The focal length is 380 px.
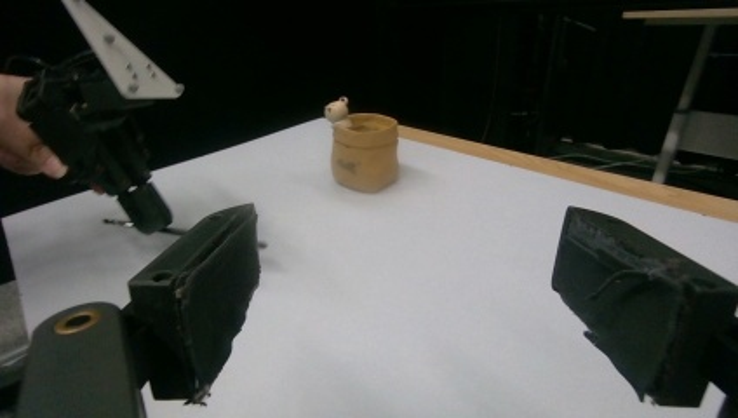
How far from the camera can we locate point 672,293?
6.2cm

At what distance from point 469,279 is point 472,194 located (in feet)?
0.50

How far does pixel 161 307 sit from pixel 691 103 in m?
1.86

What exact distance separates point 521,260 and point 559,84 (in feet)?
4.83

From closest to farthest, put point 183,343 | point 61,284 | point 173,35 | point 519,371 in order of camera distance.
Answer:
point 183,343 → point 519,371 → point 61,284 → point 173,35

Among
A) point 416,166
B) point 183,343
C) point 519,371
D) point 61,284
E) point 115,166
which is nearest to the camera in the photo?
point 183,343

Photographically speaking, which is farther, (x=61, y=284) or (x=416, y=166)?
(x=416, y=166)

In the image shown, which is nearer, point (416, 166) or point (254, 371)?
point (254, 371)

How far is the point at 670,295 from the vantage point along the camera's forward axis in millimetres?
63

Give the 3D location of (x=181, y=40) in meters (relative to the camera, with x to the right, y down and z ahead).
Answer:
(-0.411, -0.369, 0.828)

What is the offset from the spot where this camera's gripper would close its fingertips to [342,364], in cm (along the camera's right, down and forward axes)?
(-2.6, 9.6, 13.5)

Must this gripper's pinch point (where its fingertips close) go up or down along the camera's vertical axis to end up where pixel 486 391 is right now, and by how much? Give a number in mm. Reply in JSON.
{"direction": "down", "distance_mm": 102}

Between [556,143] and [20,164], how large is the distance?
2.36 m

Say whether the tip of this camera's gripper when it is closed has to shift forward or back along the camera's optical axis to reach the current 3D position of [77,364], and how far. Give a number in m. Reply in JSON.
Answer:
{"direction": "back", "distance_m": 0.061}

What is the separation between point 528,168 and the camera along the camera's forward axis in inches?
20.94

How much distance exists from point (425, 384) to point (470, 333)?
52 mm

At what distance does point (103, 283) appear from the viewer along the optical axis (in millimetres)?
338

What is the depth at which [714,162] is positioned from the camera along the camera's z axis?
174.0cm

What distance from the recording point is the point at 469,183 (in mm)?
463

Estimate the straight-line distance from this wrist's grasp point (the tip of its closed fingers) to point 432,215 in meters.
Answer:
0.30

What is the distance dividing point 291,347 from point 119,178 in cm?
19.9

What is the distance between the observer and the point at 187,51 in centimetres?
84.3

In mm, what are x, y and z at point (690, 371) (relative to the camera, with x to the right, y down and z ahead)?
(55, 28, 64)

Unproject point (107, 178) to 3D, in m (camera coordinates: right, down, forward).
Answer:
(-0.210, -0.024, 0.302)

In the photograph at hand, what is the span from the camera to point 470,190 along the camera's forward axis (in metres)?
0.45

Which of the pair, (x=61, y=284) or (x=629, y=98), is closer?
(x=61, y=284)

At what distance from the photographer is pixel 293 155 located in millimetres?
580
